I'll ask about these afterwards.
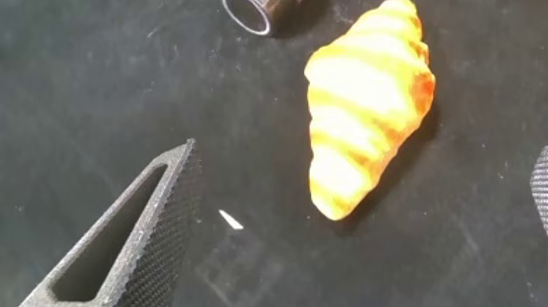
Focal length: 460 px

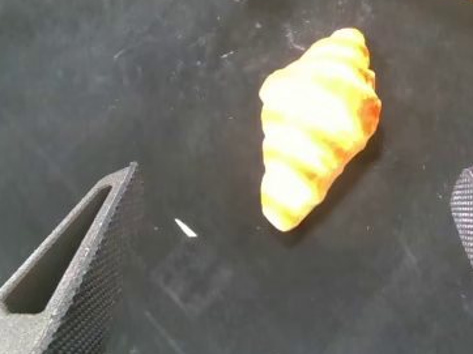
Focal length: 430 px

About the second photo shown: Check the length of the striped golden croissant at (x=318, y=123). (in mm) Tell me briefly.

At its longest, the striped golden croissant at (x=318, y=123) measures roughly 118mm.

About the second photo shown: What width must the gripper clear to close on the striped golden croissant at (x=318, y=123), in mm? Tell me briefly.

The physical width of the striped golden croissant at (x=318, y=123) comes out to 77mm.

